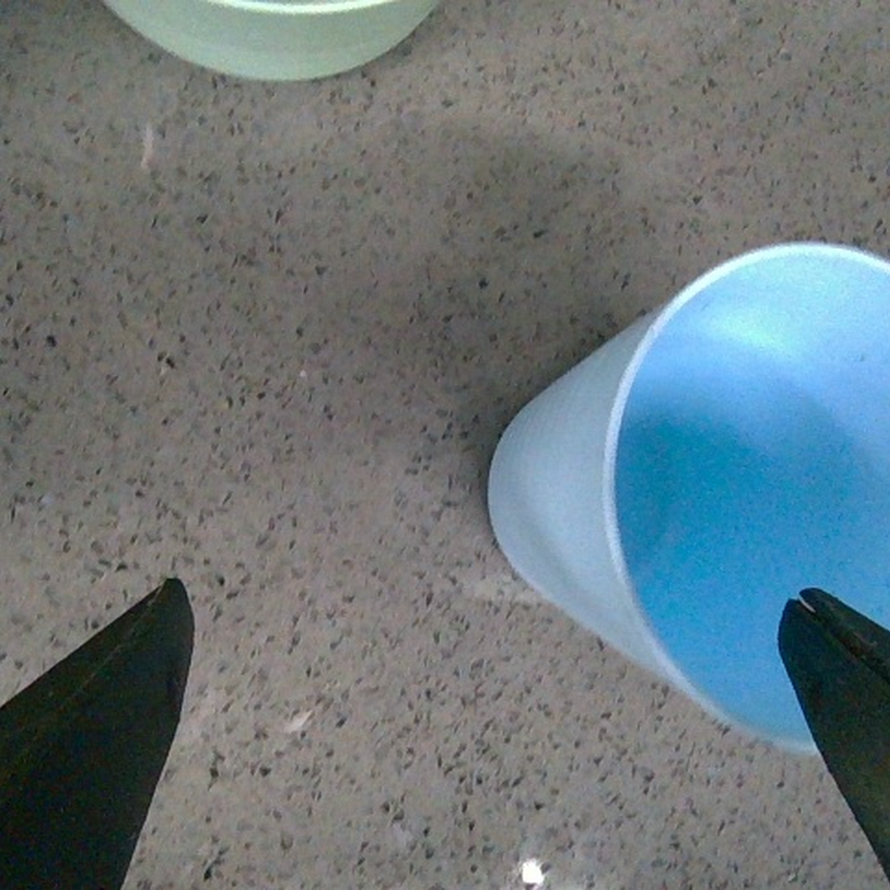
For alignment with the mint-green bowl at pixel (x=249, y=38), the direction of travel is left.
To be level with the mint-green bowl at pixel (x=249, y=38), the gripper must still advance 10.0 centimeters.
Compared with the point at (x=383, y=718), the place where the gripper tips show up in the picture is higher.
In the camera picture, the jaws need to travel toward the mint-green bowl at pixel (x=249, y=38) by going up.
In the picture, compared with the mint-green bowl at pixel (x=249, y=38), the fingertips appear lower.
